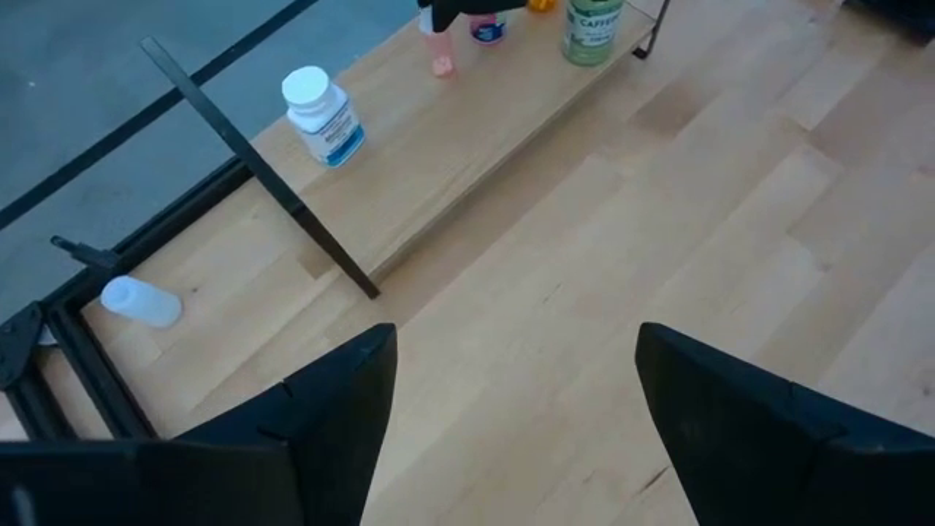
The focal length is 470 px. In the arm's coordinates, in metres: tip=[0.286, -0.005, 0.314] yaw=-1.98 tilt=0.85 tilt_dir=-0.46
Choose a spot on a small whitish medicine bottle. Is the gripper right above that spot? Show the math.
Small whitish medicine bottle: pixel (323, 116)
Spot straight below the gripper: (466, 474)
Error right in the image: about -0.126 m
Error up in the image: about 0.265 m
Image right, in the arm's axes = (cos(yaw), sin(yaw)) = (cos(-1.98), sin(-1.98)) = (-0.398, -0.917)
Image up, in the arm's axes = (-sin(yaw), cos(yaw)) = (0.917, -0.398)
Move = error right * image right + error up * image up = -0.126 * (-0.398, -0.917) + 0.265 * (0.917, -0.398) = (0.293, 0.010) m
Goal = tip + move = (0.286, -0.005) + (0.293, 0.010) = (0.579, 0.005) m
Length of the move = sqrt(0.293^2 + 0.010^2) = 0.293 m
Lined up (within 0.02 m)? 0.293 >= 0.02, so no
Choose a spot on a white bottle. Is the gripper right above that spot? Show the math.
White bottle: pixel (138, 300)
Spot straight below the gripper: (466, 474)
Error right in the image: about -0.289 m
Error up in the image: about 0.135 m
Image right, in the arm's axes = (cos(yaw), sin(yaw)) = (cos(-1.98), sin(-1.98)) = (-0.398, -0.917)
Image up, in the arm's axes = (-sin(yaw), cos(yaw)) = (0.917, -0.398)
Move = error right * image right + error up * image up = -0.289 * (-0.398, -0.917) + 0.135 * (0.917, -0.398) = (0.239, 0.211) m
Goal = tip + move = (0.286, -0.005) + (0.239, 0.211) = (0.525, 0.206) m
Length of the move = sqrt(0.239^2 + 0.211^2) = 0.319 m
Lined up (within 0.02 m)? 0.319 >= 0.02, so no
